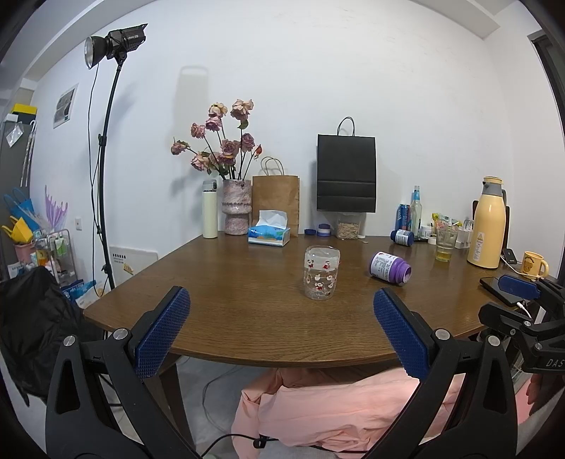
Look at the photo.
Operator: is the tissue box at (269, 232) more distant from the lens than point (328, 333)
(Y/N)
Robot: Y
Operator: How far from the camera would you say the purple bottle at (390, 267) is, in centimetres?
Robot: 44.0cm
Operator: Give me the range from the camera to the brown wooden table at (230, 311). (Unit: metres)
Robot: 0.343m
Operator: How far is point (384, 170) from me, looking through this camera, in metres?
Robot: 0.945m
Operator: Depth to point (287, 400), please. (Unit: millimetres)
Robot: 228mm
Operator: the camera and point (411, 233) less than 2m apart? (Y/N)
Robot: Y
